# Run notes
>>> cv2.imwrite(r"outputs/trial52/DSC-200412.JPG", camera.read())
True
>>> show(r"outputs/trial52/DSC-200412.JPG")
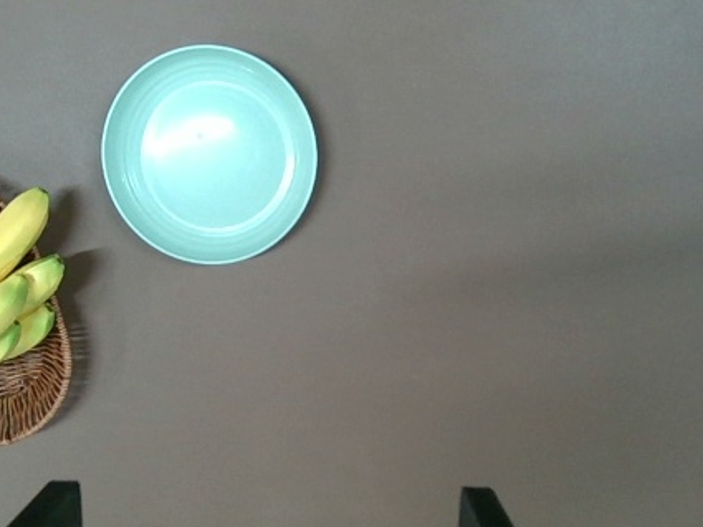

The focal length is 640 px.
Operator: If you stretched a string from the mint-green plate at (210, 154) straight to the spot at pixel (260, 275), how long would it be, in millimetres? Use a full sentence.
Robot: The vector from the mint-green plate at (210, 154) to the spot at pixel (260, 275) has a length of 125 millimetres.
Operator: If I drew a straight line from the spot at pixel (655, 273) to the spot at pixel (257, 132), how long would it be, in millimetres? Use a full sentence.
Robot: Between the spot at pixel (655, 273) and the spot at pixel (257, 132), the distance is 408 millimetres.
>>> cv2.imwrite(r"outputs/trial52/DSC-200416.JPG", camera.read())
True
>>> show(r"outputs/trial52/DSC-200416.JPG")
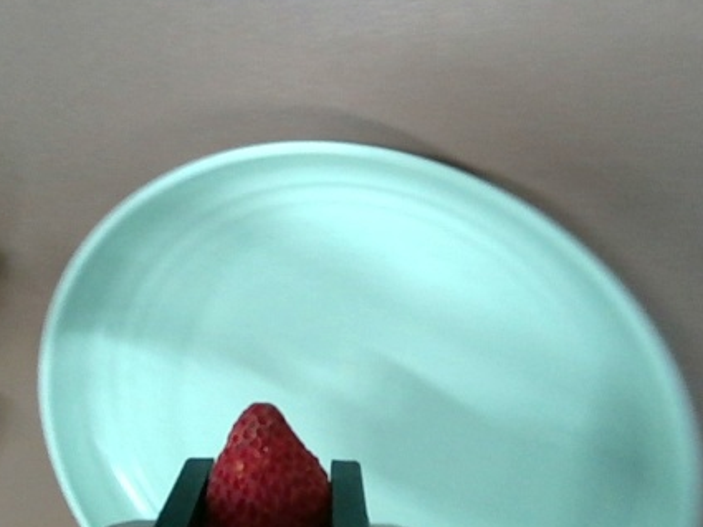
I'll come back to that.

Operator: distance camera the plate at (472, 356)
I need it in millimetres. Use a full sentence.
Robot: Looking through the camera, the plate at (472, 356) is about 190 millimetres away.
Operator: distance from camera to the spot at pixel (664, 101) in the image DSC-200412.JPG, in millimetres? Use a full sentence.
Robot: Relative to the camera, the spot at pixel (664, 101) in the image DSC-200412.JPG sits at a depth of 610 millimetres.
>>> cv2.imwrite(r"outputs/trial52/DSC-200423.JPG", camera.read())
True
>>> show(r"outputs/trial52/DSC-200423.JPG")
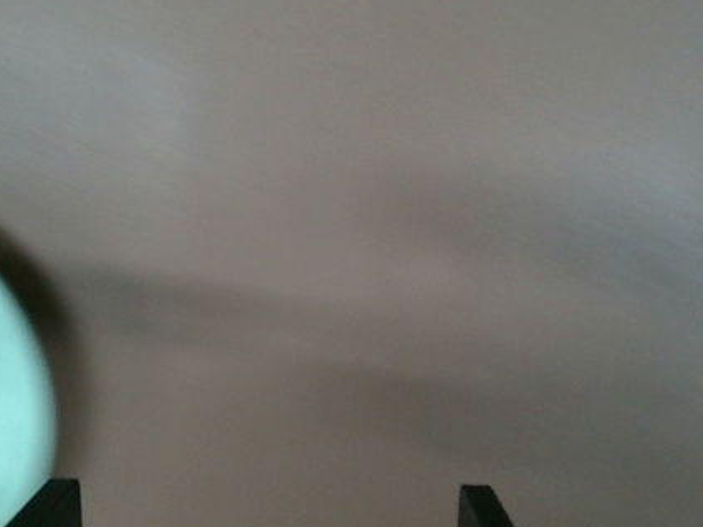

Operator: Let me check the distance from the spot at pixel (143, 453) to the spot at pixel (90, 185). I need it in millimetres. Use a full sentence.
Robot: The spot at pixel (143, 453) and the spot at pixel (90, 185) sit about 127 millimetres from each other.
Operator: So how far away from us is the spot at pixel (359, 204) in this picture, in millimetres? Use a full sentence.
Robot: The distance between the camera and the spot at pixel (359, 204) comes out to 280 millimetres.
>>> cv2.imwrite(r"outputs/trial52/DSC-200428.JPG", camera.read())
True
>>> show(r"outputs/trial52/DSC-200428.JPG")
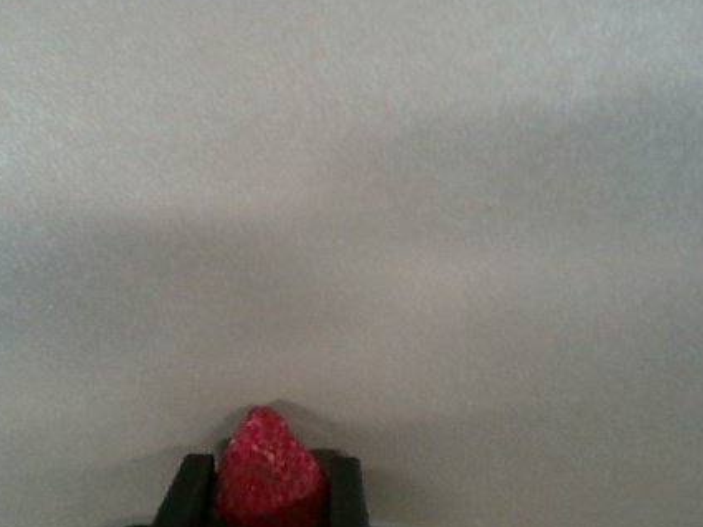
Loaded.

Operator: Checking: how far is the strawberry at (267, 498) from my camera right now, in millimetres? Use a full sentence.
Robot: From the viewpoint of this photo, the strawberry at (267, 498) is 140 millimetres away.
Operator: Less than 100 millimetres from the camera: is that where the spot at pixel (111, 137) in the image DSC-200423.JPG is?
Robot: No
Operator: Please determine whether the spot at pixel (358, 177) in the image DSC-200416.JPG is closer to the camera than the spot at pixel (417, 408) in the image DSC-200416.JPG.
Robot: Yes
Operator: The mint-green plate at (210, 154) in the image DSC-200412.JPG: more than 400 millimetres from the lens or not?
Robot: Yes
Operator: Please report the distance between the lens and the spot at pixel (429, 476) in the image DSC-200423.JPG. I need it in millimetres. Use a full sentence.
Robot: As far as I can tell, the spot at pixel (429, 476) in the image DSC-200423.JPG is 303 millimetres from the camera.
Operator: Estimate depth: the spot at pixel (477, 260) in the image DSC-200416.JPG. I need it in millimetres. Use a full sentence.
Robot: The spot at pixel (477, 260) in the image DSC-200416.JPG is at a depth of 177 millimetres.
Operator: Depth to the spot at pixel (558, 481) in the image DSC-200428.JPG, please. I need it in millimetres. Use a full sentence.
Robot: The spot at pixel (558, 481) in the image DSC-200428.JPG has a depth from the camera of 161 millimetres.
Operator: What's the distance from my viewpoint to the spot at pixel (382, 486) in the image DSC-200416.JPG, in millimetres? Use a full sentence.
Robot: The z-distance from the camera to the spot at pixel (382, 486) in the image DSC-200416.JPG is 211 millimetres.
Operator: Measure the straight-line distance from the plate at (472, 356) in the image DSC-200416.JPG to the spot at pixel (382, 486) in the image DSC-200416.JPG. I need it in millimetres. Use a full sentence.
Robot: The direct distance between the plate at (472, 356) in the image DSC-200416.JPG and the spot at pixel (382, 486) in the image DSC-200416.JPG works out to 57 millimetres.
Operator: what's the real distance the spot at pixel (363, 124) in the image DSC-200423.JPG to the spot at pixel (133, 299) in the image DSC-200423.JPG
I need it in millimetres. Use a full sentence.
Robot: The vector from the spot at pixel (363, 124) in the image DSC-200423.JPG to the spot at pixel (133, 299) in the image DSC-200423.JPG has a length of 128 millimetres.
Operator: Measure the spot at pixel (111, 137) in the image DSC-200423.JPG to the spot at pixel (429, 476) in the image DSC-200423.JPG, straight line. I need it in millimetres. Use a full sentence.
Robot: In the real scene, the spot at pixel (111, 137) in the image DSC-200423.JPG and the spot at pixel (429, 476) in the image DSC-200423.JPG are separated by 211 millimetres, point to point.
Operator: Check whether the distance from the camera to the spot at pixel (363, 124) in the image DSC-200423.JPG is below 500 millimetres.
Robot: Yes
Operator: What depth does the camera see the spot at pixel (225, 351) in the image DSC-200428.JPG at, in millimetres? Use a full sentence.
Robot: The z-distance from the camera to the spot at pixel (225, 351) in the image DSC-200428.JPG is 154 millimetres.
